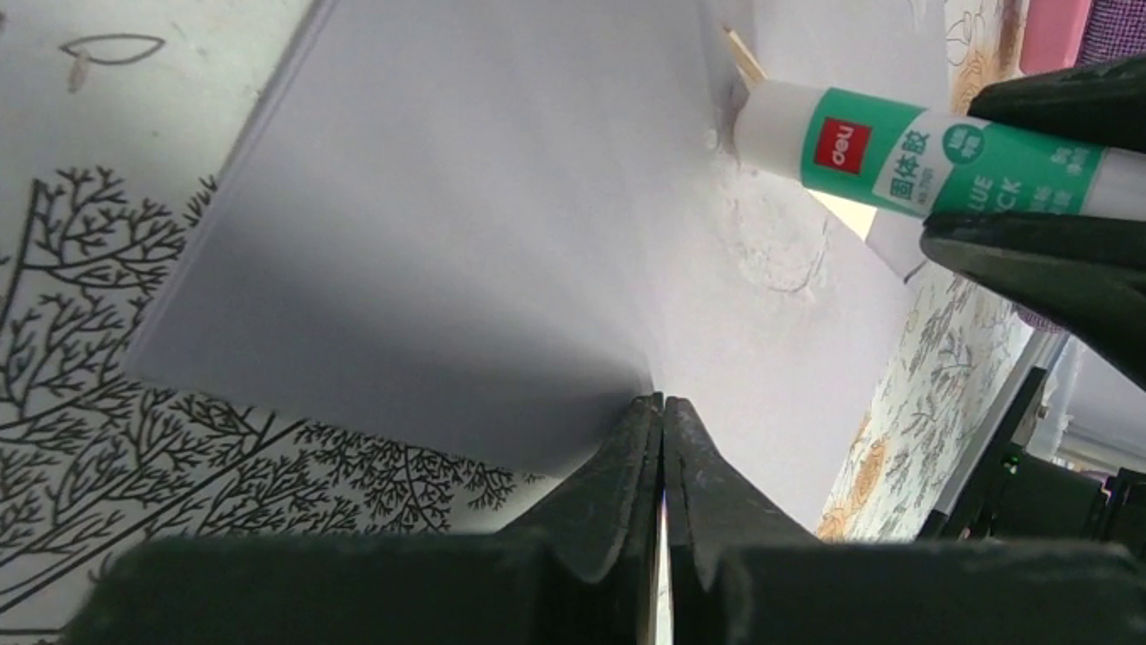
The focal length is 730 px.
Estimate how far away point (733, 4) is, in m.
0.137
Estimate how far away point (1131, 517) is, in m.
0.423
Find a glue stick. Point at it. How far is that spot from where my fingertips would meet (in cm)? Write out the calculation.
Where the fingertips would meet: pixel (661, 411), depth ≈ 14.9 cm
Glue stick: pixel (914, 159), depth ≈ 12.4 cm
Ahead = object depth - fingertip depth = 12.4 - 14.9 = -2.5 cm
Right of the fingertips ≈ 4.4 cm
Down from the fingertips ≈ -4.6 cm
Total distance = √(ahead² + right² + down²) = √((-2.5)² + 4.4² + (-4.6)²) = 6.8 cm
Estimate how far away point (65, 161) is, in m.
0.067
